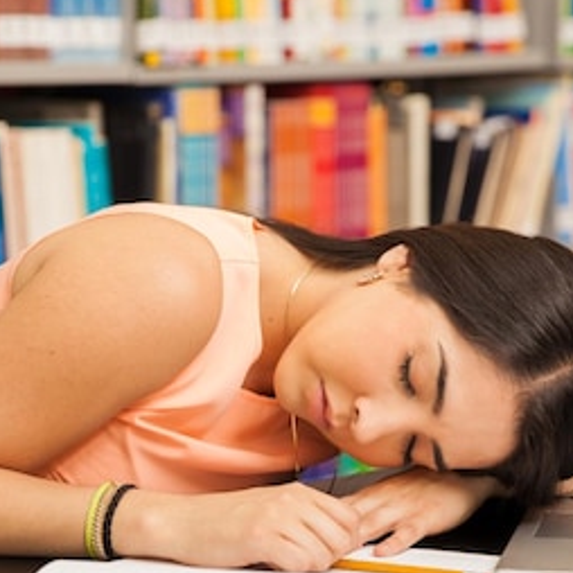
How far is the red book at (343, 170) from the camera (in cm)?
306.8
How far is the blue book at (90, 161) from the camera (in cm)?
271.5
